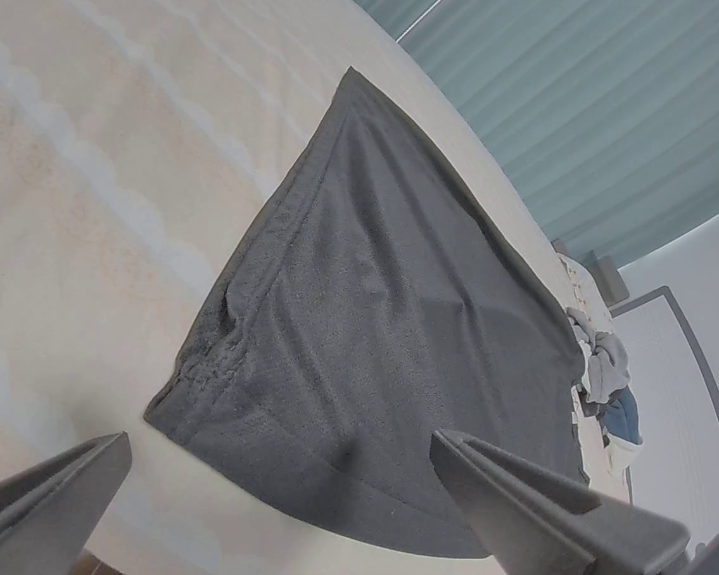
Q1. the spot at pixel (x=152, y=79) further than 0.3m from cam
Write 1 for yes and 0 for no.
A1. 0

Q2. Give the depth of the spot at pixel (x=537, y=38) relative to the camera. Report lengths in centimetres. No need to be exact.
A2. The spot at pixel (x=537, y=38) sits about 118cm away.

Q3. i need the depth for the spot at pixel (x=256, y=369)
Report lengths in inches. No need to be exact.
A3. The depth is 5in.

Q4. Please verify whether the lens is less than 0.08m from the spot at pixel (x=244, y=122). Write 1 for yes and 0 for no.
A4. 0

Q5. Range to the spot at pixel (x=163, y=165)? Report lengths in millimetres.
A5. The camera is 122mm from the spot at pixel (x=163, y=165).

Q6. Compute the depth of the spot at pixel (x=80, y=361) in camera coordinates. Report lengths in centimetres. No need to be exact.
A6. That's 7cm.

